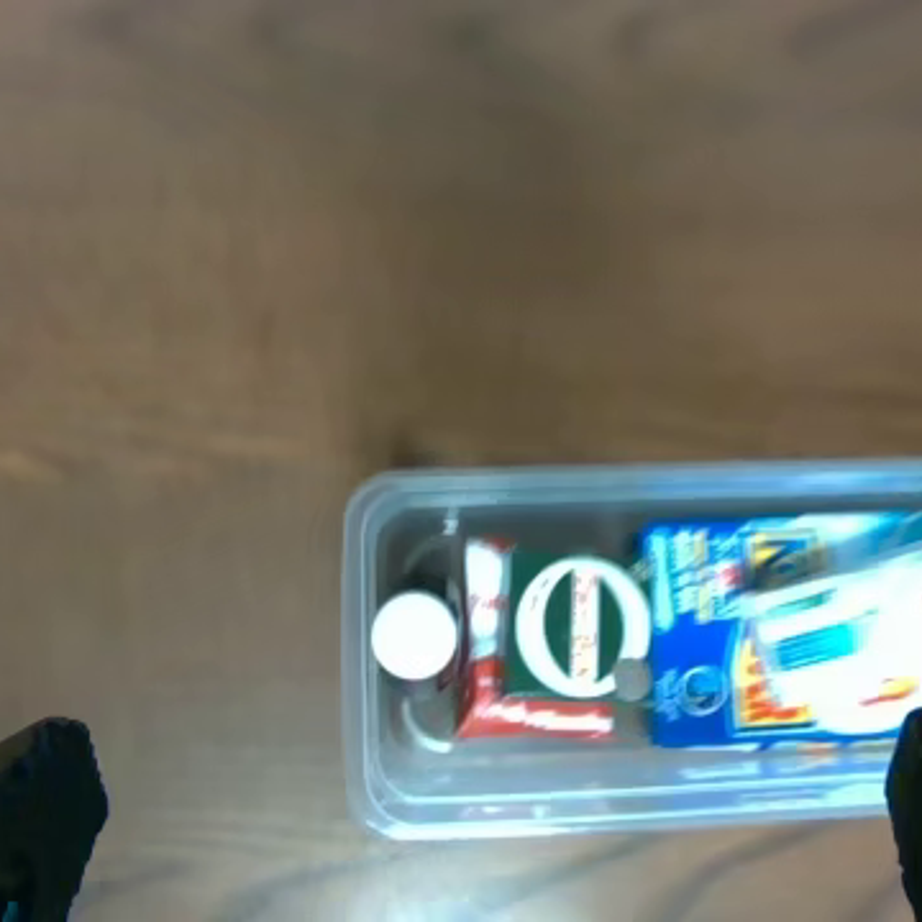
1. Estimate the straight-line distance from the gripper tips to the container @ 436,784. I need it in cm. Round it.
32
